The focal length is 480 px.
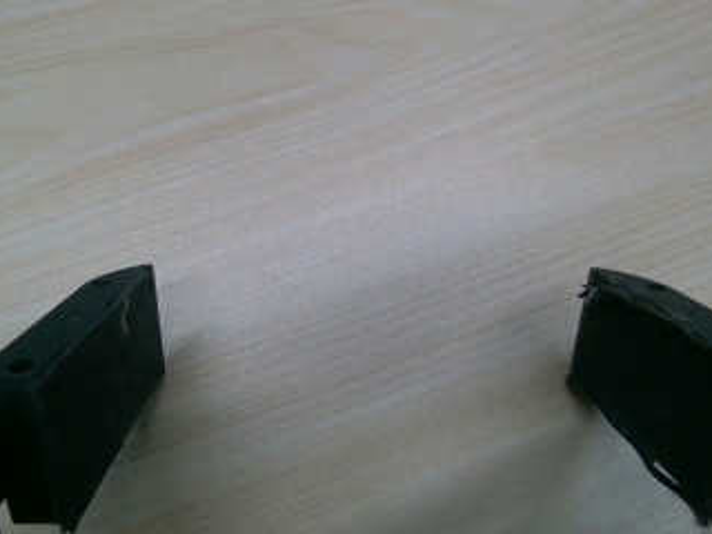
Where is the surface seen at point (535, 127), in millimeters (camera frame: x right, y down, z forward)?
(50, -39, 139)

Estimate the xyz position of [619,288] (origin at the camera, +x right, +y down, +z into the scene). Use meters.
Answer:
(0.044, 0.004, 0.083)

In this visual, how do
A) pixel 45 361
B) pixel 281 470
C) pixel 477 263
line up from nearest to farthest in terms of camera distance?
pixel 45 361
pixel 281 470
pixel 477 263

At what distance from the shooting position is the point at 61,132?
130mm

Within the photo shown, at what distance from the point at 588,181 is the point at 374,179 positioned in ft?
0.19

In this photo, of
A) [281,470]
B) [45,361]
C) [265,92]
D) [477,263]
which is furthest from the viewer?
[265,92]

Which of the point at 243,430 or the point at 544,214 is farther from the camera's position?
the point at 544,214

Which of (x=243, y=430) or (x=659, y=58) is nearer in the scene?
(x=243, y=430)

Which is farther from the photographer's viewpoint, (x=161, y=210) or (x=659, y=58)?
(x=659, y=58)

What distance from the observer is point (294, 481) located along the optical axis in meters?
0.10

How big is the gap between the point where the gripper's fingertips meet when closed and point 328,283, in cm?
1.0

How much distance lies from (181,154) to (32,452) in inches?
3.52

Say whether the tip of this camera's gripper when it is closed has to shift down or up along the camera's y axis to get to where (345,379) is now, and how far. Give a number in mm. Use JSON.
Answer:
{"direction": "down", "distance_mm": 18}

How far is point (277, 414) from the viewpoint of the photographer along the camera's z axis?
0.332ft

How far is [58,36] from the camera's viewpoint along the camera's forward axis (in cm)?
14.7

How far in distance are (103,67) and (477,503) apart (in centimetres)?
15.5

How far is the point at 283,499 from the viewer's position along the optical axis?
0.311ft

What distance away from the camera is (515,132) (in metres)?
0.14

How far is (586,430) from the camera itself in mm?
104

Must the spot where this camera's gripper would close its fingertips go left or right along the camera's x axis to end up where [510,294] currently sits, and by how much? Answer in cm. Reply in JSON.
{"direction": "right", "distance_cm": 3.4}

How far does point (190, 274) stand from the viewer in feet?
0.37

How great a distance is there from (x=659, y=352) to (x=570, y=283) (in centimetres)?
4.4

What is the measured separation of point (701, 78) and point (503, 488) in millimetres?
135

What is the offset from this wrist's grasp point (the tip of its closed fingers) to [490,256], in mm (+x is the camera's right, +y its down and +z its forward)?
(30, -9, 7)

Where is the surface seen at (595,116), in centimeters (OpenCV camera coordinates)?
(6.8, -4.3, 14.1)

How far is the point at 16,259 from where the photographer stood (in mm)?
113

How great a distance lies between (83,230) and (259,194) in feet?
0.15
